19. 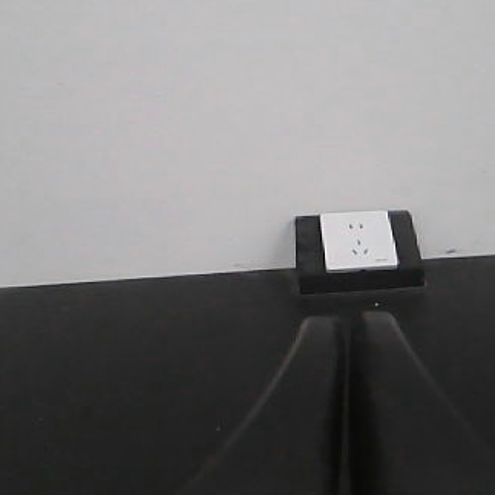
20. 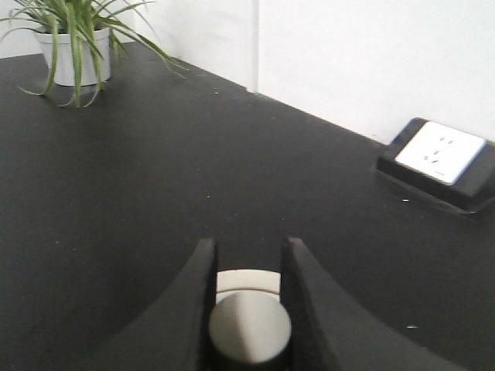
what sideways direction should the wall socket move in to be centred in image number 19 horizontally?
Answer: left
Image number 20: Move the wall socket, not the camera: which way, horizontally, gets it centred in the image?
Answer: left
